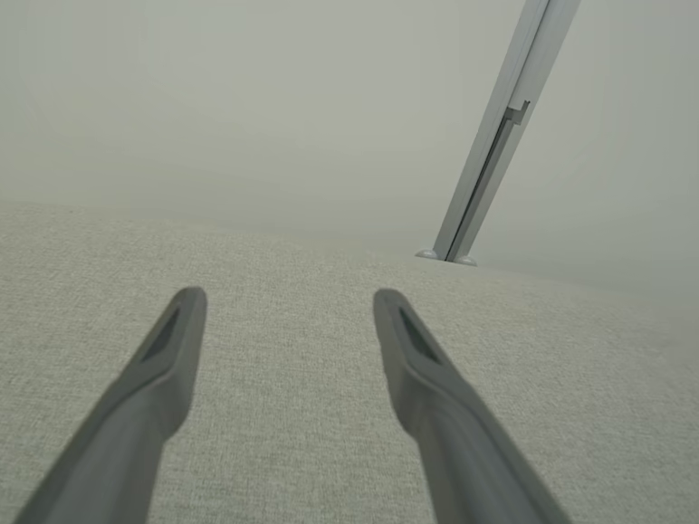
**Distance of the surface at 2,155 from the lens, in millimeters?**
around 671 millimeters

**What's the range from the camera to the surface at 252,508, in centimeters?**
around 19 centimeters

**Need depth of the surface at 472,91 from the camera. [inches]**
around 26 inches

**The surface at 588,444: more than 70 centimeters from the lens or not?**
nope

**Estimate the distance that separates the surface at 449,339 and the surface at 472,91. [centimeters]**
around 47 centimeters

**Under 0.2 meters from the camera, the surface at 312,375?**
nope

